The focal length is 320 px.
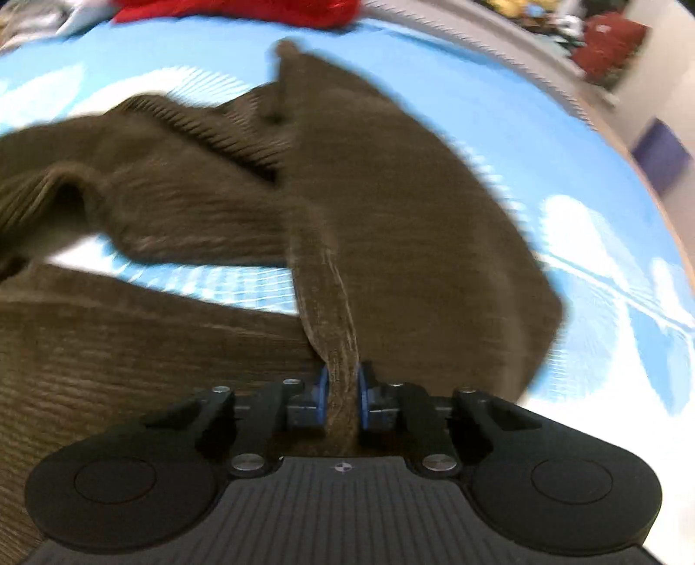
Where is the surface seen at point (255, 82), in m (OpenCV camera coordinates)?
(-0.117, -0.268, 0.340)

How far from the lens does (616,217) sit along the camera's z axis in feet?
1.425

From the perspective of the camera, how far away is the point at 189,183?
0.607ft

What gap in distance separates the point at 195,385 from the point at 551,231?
0.389 m

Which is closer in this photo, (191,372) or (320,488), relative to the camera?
(320,488)

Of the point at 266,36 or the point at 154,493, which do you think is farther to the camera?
the point at 266,36

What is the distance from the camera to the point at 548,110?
622 millimetres

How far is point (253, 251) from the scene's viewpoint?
0.622 ft

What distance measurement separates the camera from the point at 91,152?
7.29 inches

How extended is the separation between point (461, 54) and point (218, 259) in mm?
850

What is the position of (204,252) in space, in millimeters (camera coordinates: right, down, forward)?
(-87, -24, 183)

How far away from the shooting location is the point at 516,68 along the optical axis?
775mm

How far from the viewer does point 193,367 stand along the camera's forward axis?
14.2 cm

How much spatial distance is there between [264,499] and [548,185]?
1.636 ft

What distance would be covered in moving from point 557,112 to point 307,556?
1.010m

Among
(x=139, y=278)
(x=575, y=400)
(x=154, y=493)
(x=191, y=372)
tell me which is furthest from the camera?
(x=575, y=400)

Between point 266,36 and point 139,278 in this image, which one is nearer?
point 139,278

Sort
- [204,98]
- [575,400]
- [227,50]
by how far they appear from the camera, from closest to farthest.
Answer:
[575,400] → [204,98] → [227,50]

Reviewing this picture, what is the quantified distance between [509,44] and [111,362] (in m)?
1.337

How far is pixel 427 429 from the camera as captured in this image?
70 millimetres

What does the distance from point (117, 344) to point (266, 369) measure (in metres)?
0.080

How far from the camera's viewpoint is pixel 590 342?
10.18 inches

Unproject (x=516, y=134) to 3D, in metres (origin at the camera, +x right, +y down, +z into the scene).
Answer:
(0.292, -0.268, 0.449)
